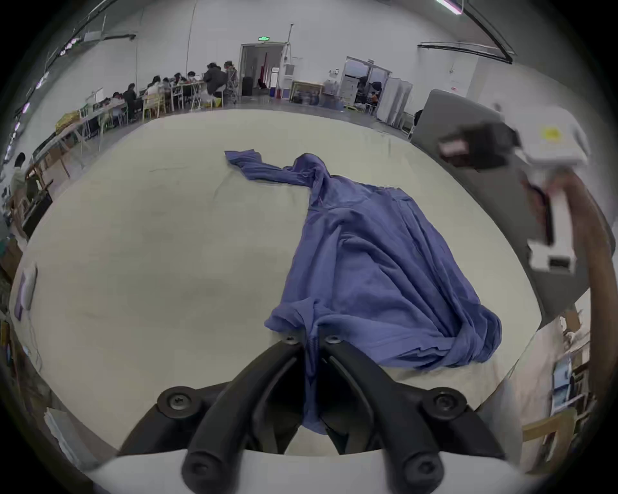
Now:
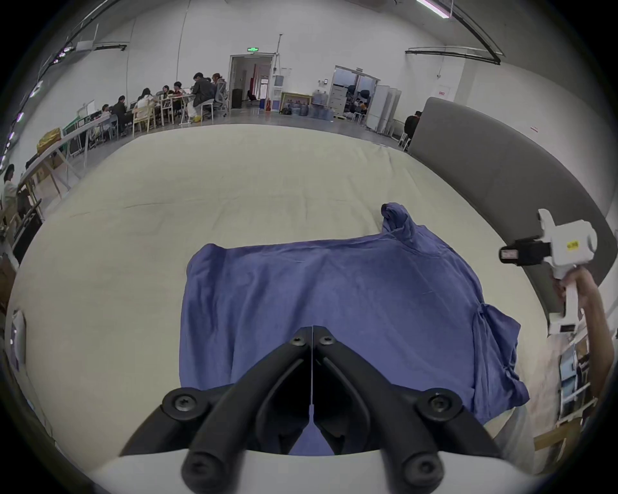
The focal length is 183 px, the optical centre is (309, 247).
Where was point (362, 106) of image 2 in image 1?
[373, 98]
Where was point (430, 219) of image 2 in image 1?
[418, 195]
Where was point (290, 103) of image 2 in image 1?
[301, 92]
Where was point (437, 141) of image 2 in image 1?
[438, 132]
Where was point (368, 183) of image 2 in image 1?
[363, 162]
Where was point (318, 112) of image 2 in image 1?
[328, 101]
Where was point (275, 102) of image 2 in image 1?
[286, 90]
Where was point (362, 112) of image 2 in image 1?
[373, 103]
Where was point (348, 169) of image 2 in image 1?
[346, 150]
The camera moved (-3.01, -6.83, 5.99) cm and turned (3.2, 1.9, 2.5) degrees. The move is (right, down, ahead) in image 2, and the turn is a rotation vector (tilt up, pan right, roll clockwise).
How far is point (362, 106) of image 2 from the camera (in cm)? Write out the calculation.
Match in image 1: (373, 98)
Lens distortion: too large to triangulate
Depth ≈ 578.0 cm
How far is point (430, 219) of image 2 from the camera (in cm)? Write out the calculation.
Match in image 1: (418, 195)
Lens distortion: too large to triangulate
Depth ≈ 45.2 cm
